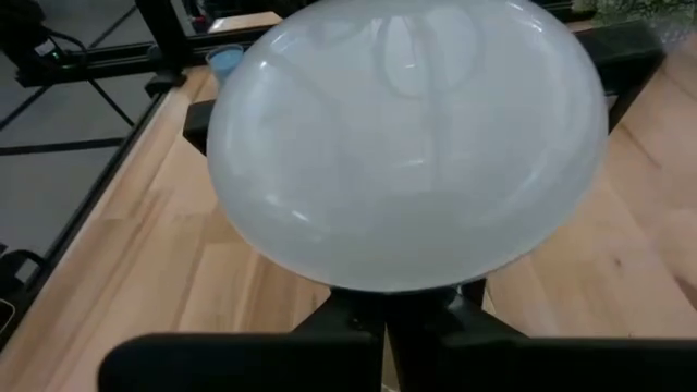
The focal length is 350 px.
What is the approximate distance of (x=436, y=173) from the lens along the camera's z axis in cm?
7.3

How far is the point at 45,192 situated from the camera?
5.335 feet

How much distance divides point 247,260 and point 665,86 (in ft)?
1.487

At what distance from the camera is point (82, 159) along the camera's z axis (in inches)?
69.46

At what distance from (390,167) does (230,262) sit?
0.247 meters

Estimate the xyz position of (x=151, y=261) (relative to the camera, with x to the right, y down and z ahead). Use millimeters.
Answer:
(-169, 54, 300)

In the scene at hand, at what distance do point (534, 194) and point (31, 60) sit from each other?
751 millimetres

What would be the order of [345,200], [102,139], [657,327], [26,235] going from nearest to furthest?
[345,200], [657,327], [26,235], [102,139]

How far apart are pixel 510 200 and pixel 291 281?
0.224m

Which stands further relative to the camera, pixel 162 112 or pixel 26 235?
pixel 26 235

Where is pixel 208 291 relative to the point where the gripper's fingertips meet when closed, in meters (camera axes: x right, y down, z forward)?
(-0.120, 0.053, 0.165)

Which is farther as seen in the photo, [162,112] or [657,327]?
[162,112]

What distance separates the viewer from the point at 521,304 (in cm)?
23.7

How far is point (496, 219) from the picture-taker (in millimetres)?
70

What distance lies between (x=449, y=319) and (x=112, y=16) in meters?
3.971

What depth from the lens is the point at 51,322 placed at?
0.272 m

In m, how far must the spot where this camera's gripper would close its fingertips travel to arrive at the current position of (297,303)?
0.168

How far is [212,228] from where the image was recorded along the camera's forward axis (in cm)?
31.7

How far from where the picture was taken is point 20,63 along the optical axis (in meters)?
0.551

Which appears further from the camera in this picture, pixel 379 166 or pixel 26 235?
pixel 26 235

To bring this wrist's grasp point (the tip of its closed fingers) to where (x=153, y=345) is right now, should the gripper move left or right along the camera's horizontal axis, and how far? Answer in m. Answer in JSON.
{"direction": "left", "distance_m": 0.030}

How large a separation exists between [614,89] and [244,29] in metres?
0.567

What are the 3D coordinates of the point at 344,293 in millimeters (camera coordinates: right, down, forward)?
(-1, 20, 74)

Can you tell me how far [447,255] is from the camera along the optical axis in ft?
0.230

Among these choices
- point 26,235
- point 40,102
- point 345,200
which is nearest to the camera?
point 345,200

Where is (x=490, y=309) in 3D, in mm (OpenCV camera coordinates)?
(95, 75, 238)

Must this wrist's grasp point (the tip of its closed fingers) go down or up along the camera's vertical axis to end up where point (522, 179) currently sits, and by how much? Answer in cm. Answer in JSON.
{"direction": "up", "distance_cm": 2.3}
